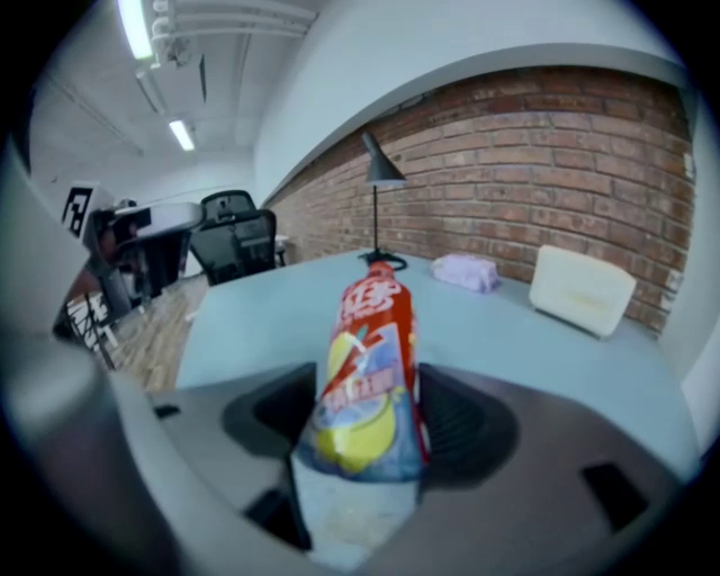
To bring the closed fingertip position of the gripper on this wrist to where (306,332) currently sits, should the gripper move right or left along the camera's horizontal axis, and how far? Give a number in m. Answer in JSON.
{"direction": "left", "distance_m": 0.096}

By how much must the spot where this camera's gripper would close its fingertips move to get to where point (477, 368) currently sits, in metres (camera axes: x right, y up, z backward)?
(0.151, -0.060, -0.075)

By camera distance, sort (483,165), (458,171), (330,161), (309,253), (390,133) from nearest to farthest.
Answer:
(483,165) → (458,171) → (390,133) → (330,161) → (309,253)

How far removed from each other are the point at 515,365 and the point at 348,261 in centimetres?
62.1

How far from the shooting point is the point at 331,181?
3.558 feet

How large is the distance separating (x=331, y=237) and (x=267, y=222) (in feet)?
1.776

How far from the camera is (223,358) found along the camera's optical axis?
8.17 inches

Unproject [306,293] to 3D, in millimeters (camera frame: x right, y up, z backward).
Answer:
(-156, -31, -425)

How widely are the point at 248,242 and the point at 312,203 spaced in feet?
2.612

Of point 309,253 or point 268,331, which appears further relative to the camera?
point 309,253

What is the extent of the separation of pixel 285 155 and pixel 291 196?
0.529 metres

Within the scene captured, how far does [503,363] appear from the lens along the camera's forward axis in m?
0.179

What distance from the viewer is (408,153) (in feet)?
1.940

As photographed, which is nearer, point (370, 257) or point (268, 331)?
point (268, 331)

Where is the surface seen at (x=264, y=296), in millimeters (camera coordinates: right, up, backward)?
(-276, -42, -418)

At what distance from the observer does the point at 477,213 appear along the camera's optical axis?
1.552 ft

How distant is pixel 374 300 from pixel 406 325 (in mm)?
24

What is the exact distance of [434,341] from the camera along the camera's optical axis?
0.782ft

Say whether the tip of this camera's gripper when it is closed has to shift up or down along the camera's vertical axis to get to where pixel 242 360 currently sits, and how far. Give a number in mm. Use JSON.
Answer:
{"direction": "down", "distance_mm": 67}

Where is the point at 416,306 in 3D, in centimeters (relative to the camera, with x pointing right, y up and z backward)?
(10.4, -5.2, -33.7)

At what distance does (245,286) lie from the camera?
49.7cm

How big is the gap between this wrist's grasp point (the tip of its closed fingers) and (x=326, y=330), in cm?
18.7

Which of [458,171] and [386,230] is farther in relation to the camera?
[386,230]

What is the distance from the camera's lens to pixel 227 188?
310.5cm

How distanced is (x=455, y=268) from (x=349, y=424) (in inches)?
16.88

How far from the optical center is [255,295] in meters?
0.431

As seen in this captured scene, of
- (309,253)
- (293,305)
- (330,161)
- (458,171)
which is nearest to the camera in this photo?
(293,305)
